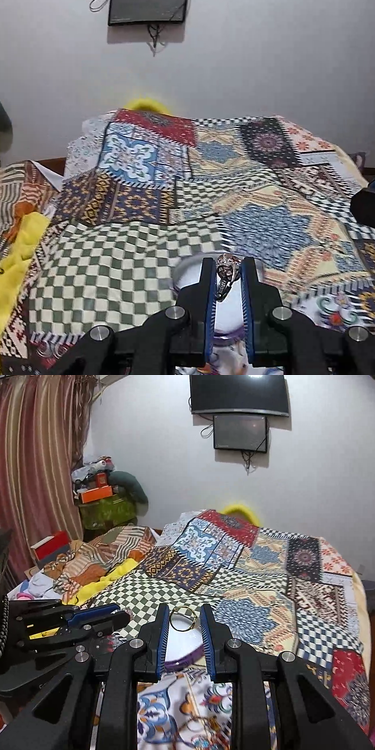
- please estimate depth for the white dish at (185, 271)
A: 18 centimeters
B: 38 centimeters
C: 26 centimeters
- C
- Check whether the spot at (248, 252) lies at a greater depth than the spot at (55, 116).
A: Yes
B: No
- B
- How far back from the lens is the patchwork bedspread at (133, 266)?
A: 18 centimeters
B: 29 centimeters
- B
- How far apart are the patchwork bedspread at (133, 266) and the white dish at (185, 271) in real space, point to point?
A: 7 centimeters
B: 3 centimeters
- A
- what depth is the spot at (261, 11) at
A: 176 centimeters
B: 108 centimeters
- B
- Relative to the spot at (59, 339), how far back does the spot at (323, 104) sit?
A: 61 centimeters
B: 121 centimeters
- B
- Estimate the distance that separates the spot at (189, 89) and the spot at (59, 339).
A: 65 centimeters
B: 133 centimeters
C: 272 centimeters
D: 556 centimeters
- B
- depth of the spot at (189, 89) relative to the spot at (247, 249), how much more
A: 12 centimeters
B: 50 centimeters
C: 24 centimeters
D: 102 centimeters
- D
